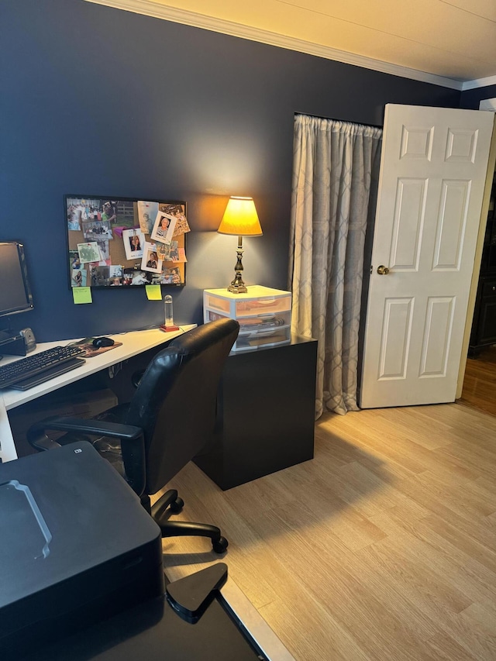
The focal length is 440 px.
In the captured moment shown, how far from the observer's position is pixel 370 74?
9.52 ft

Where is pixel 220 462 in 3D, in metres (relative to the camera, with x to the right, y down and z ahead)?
(-0.14, 0.68, 2.27)

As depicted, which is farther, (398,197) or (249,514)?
(398,197)

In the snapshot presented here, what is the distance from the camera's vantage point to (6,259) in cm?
197

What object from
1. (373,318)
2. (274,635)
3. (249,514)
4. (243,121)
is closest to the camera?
(274,635)

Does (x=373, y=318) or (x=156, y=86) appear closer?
(x=156, y=86)

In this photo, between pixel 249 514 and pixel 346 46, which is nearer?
pixel 249 514

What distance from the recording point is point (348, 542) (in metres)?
1.95

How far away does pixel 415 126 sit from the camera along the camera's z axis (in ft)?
9.60

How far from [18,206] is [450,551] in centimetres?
252

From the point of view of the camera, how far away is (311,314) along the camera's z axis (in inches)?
117

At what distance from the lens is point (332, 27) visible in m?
2.38

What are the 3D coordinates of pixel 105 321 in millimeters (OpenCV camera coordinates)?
(-786, -47, 2420)

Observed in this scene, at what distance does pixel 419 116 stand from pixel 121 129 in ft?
6.38

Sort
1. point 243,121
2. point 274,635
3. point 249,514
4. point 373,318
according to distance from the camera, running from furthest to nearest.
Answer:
point 373,318 → point 243,121 → point 249,514 → point 274,635

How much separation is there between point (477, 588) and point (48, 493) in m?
1.79

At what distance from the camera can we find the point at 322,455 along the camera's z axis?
8.72ft

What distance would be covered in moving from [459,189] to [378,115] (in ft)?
2.51

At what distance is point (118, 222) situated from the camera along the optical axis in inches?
91.6

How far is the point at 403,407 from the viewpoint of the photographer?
333 centimetres

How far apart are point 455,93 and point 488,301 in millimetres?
2228

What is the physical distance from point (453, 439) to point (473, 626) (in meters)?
1.45

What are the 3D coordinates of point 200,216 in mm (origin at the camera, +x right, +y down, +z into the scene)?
(-281, -671, 2580)
